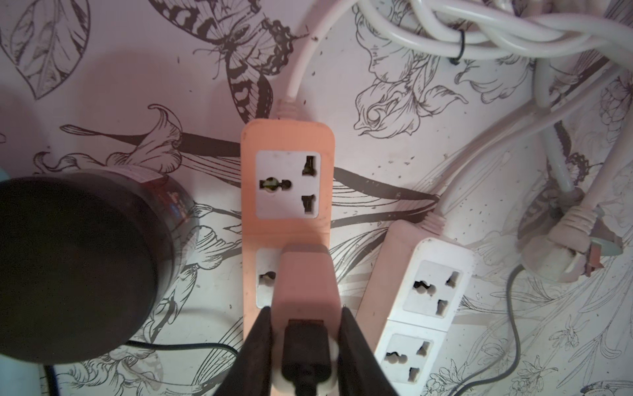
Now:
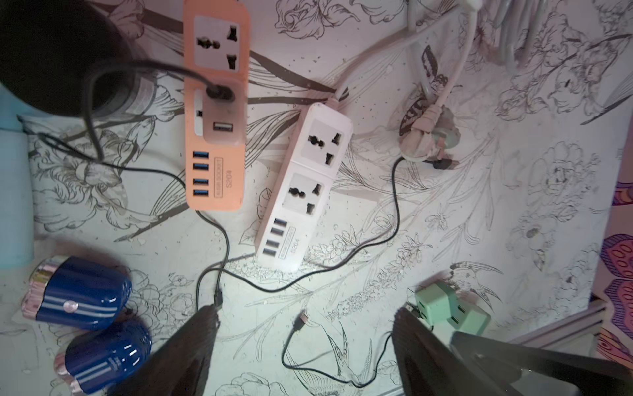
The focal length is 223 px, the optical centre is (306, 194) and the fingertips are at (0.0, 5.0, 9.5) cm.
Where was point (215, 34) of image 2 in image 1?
[285, 172]
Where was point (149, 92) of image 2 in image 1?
[190, 241]
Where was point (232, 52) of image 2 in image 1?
[310, 192]
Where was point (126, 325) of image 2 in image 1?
out of view
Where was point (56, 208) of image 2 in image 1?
[72, 393]
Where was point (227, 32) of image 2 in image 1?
[303, 166]
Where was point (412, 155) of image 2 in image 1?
[552, 278]
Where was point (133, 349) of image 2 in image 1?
out of view
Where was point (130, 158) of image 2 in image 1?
[166, 321]
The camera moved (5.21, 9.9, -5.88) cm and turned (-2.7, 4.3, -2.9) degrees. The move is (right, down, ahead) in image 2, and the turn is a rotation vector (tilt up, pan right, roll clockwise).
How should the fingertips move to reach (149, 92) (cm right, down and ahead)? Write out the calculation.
Same point in image 1: (190, 241)
Lens distortion: small
Without the rotation = (190, 241) rotated by (2.7, -4.3, 2.9) degrees = (167, 225)
Parallax in y = 225 - 92 = 133 px
Pixels from centre = 225 - 194 = 31 px
Depth = (focal length * move down - pixels from centre * move ahead) / parallax = (223 * 9.9 - 31 * (-5.88)) / 133 = (2207.7 - (-182.28)) / 133 = 2389.98 / 133 = 18.0 cm
Right of the camera ≈ -12.7 cm
Down from the camera ≈ -7.7 cm
From the fingertips = (right, down, depth) - fingertips = (-12.7, -7.7, 18.0) - (0.0, 5.0, 9.5) = (-12.7, -12.7, 8.5) cm
If I closed now, would that point be between the fingertips? no
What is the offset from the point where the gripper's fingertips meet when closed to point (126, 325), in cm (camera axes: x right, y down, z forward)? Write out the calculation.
Same point in image 1: out of view, so can't triangulate
Estimated depth ≈ 22.5 cm
Right of the camera ≈ -18.2 cm
Down from the camera ≈ 12.5 cm
From the fingertips = (right, down, depth) - fingertips = (-18.2, 12.5, 22.5) - (0.0, 5.0, 9.5) = (-18.2, 7.5, 13.0) cm
If I closed now, would that point be between the fingertips? no
